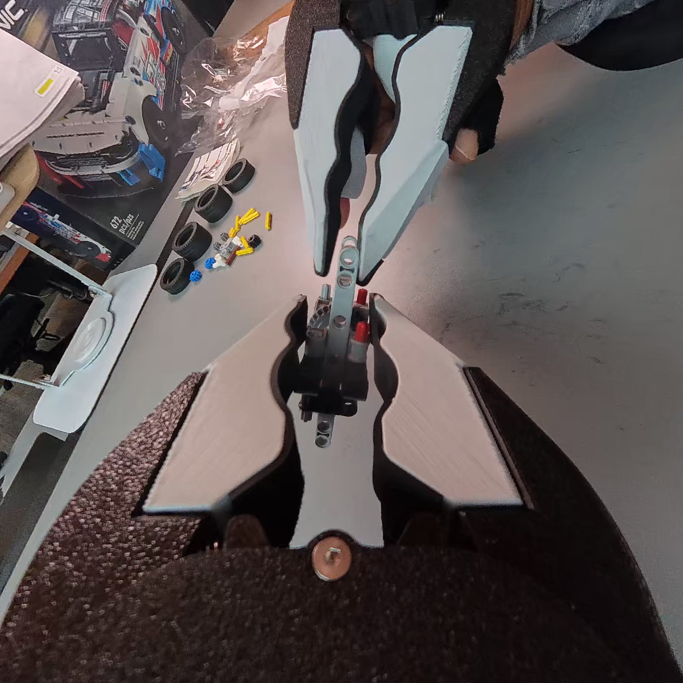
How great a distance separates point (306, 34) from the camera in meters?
0.148

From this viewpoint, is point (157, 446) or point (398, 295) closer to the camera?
point (157, 446)

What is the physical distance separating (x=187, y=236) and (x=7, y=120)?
19.4cm

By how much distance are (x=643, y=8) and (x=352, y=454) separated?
304 mm

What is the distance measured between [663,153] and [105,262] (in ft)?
2.135

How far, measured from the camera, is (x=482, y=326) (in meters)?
0.188

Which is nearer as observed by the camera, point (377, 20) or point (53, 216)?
point (377, 20)

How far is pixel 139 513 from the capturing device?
0.205 ft

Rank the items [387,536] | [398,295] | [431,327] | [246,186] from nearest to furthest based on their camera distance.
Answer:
[387,536], [431,327], [398,295], [246,186]

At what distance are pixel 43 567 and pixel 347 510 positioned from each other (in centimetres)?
15.1

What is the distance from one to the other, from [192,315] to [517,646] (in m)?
0.374

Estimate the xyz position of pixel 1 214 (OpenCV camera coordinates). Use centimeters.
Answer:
(-34.1, -12.8, 35.5)

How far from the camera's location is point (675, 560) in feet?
0.381

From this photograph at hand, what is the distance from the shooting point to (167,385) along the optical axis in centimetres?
33.4

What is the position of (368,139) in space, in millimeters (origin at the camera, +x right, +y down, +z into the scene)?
(15, -108, 183)

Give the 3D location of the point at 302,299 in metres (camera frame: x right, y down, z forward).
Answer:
(-0.015, -0.016, 0.132)

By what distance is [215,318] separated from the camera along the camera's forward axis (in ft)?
1.108

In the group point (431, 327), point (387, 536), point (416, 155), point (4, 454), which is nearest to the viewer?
point (416, 155)

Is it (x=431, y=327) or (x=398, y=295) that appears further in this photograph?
(x=398, y=295)

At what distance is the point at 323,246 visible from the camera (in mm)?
155

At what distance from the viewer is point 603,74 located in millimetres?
211

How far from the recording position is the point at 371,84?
5.88 inches

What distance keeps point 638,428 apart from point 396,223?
0.127 meters
